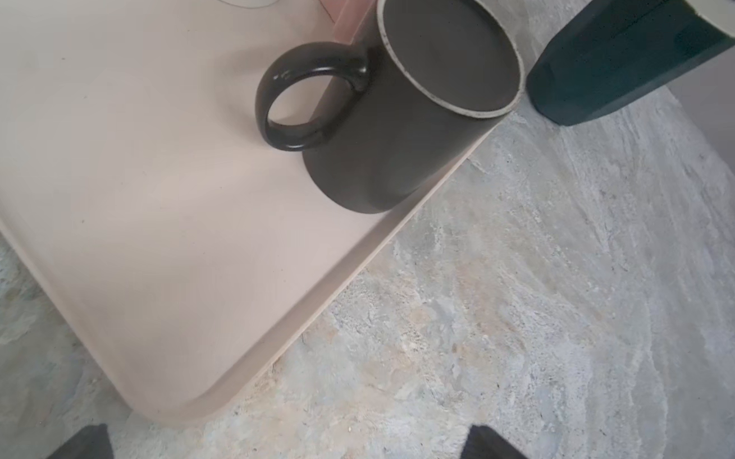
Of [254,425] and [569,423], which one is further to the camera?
[569,423]

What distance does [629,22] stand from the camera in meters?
0.30

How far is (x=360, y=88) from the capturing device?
7.14 inches

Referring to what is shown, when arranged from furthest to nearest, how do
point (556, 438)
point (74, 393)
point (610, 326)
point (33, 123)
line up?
point (610, 326) → point (556, 438) → point (33, 123) → point (74, 393)

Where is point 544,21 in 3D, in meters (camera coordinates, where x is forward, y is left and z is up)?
(0.446, -0.181, 0.208)

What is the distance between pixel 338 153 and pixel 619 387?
0.844ft

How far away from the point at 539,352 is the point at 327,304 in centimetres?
16.2

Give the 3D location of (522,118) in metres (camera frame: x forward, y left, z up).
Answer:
(0.367, -0.131, 0.092)

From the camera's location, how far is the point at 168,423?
0.522 ft

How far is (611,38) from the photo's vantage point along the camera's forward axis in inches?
12.42

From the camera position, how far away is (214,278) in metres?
0.19

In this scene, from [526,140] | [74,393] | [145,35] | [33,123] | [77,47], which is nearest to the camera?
[74,393]

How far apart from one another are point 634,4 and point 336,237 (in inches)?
10.07

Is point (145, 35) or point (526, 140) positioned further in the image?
point (526, 140)

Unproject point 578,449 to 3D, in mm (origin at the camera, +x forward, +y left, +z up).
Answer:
(273, -129, -130)

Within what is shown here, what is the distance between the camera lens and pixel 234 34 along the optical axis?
0.801ft

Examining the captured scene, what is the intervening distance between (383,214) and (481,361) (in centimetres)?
10.6

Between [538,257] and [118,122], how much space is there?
30.3 centimetres

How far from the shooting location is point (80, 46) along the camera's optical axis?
0.621ft

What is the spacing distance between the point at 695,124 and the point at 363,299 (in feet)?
1.70

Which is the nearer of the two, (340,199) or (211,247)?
(211,247)

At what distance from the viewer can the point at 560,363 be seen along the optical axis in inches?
11.43

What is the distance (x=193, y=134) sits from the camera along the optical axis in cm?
20.7
